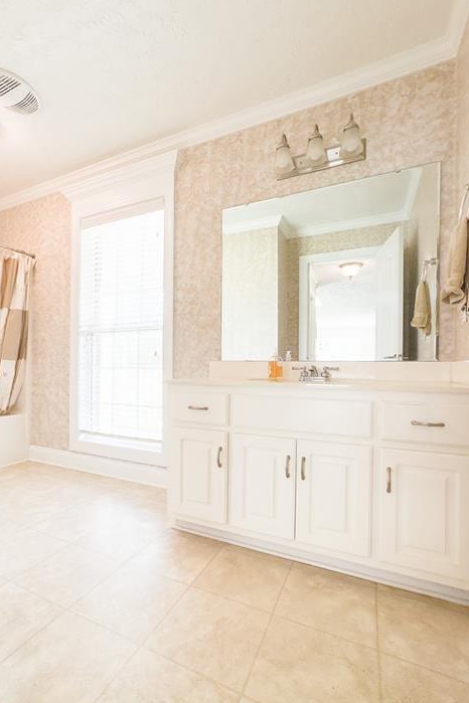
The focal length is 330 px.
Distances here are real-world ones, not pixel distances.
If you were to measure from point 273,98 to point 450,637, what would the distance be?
2813 millimetres

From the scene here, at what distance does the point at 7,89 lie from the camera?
2.03m

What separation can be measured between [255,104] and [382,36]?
75 centimetres

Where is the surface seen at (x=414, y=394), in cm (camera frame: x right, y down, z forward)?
(72, 17, 133)

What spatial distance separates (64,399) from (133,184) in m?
1.94

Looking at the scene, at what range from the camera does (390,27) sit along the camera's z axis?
1710mm

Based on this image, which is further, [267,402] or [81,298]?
[81,298]

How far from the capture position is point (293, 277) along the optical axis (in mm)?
2095

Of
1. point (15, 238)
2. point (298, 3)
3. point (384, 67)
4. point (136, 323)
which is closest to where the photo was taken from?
point (298, 3)

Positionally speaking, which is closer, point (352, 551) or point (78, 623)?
point (78, 623)

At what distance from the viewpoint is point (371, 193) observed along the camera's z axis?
76.2 inches

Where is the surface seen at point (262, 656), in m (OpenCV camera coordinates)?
(0.09, 0.98, 1.03)

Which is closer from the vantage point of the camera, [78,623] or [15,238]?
[78,623]

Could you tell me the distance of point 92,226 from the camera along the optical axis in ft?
9.43

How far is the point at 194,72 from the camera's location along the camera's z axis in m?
1.94

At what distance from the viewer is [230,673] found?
3.17 ft

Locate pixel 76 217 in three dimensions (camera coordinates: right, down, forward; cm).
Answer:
(-141, -119, 295)

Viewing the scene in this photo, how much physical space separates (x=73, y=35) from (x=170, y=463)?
7.51 ft

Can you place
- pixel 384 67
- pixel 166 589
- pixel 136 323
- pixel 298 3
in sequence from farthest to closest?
pixel 136 323 > pixel 384 67 > pixel 298 3 > pixel 166 589

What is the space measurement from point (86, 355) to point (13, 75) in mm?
1893

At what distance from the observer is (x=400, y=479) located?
1.34 metres

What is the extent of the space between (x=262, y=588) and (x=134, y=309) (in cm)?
208

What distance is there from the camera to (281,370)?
207cm
